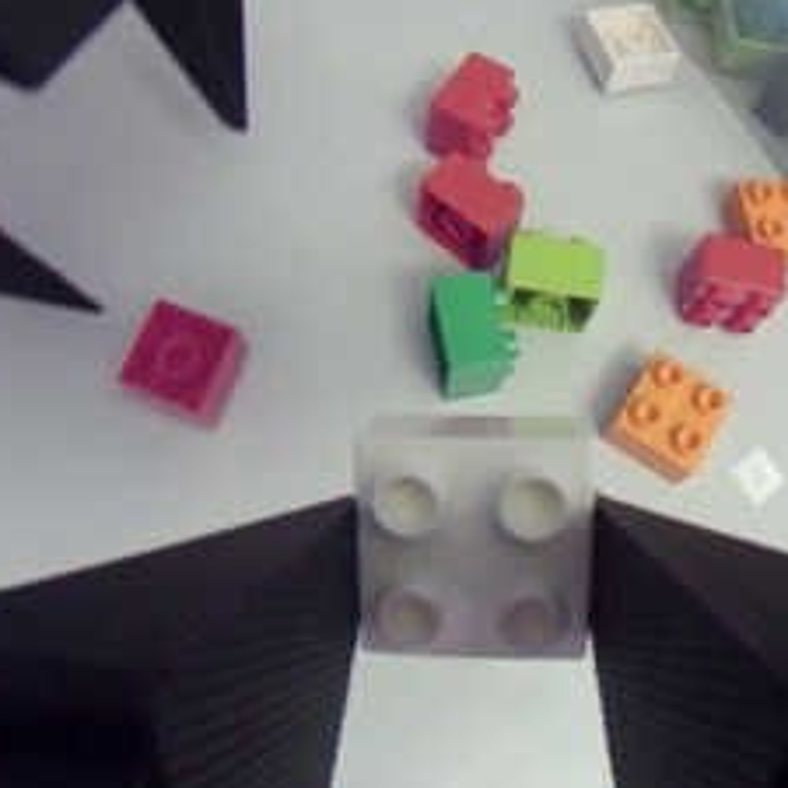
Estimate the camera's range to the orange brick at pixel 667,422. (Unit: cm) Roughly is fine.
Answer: 25 cm
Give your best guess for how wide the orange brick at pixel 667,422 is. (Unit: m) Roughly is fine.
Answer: 0.03 m
